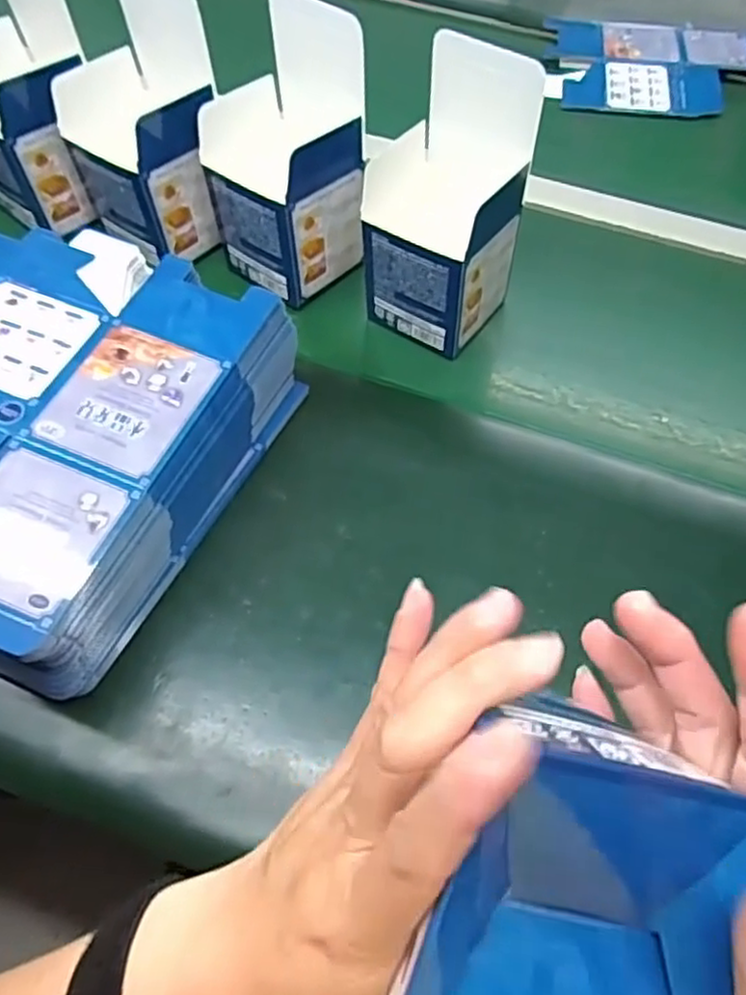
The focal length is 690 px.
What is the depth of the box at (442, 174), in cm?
48.3
